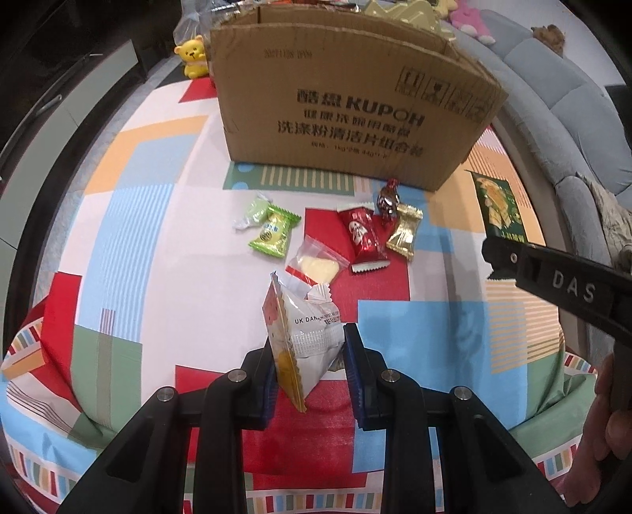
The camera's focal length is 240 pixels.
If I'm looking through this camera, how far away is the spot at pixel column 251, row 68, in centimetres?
approximately 12.8cm

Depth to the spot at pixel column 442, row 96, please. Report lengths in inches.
approximately 5.2in

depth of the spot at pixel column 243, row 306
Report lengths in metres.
approximately 0.194m

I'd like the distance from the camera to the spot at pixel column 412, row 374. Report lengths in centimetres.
approximately 18.6cm

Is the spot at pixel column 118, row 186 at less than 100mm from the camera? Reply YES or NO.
NO

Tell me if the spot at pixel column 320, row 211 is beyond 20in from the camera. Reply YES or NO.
NO

